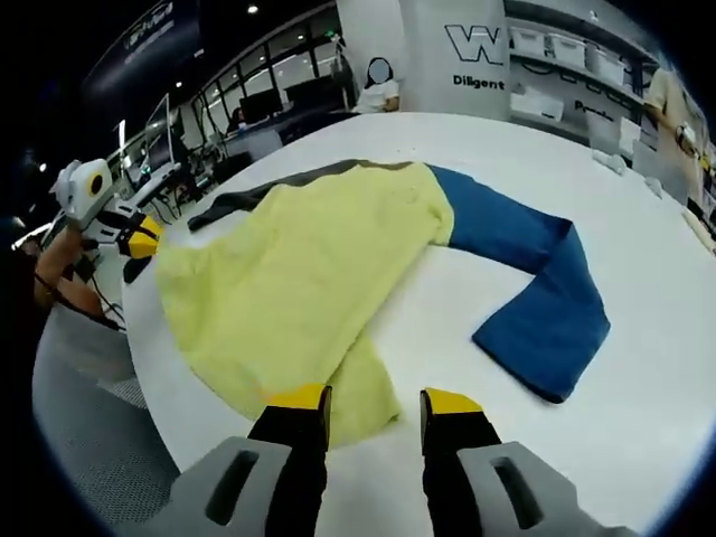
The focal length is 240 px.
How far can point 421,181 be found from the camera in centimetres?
29.9

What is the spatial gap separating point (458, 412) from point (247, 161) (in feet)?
8.968

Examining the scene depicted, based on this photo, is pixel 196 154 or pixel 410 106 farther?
pixel 196 154

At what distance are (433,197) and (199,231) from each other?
1.395 ft

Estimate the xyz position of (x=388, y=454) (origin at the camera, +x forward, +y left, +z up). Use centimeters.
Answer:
(11.3, -1.1, -10.4)

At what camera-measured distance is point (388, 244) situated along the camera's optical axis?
232mm

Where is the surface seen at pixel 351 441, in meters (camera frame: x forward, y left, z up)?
(0.120, 0.012, -0.098)

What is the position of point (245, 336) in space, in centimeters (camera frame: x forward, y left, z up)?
(18.6, 11.2, -5.0)

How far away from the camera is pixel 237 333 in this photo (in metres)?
0.189

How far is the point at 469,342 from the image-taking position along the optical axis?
0.156 meters

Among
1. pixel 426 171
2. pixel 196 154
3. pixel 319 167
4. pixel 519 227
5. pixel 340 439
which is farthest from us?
pixel 196 154

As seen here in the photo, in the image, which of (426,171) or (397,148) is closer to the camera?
(426,171)

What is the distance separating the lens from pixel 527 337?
0.143 meters

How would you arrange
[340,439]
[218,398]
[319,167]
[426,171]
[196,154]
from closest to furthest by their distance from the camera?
[340,439] < [218,398] < [426,171] < [319,167] < [196,154]

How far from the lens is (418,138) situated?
50.9 cm

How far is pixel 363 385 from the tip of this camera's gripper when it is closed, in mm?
28

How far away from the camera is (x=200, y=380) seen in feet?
0.523

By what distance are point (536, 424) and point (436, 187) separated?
291 millimetres

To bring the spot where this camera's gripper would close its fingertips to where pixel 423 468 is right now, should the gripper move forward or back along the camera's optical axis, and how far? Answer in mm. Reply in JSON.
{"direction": "back", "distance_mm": 23}

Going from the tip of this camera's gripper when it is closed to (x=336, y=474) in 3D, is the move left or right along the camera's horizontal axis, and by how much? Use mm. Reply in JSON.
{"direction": "left", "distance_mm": 32}

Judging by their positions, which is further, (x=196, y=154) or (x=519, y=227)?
(x=196, y=154)

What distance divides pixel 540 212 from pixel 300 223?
31.5 cm

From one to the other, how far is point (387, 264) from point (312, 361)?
0.107 m

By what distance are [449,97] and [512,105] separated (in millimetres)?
905

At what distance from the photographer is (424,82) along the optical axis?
1800 millimetres

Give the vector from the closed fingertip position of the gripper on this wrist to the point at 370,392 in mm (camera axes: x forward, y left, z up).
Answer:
(13, 11, -17)

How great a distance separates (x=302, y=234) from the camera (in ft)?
0.888
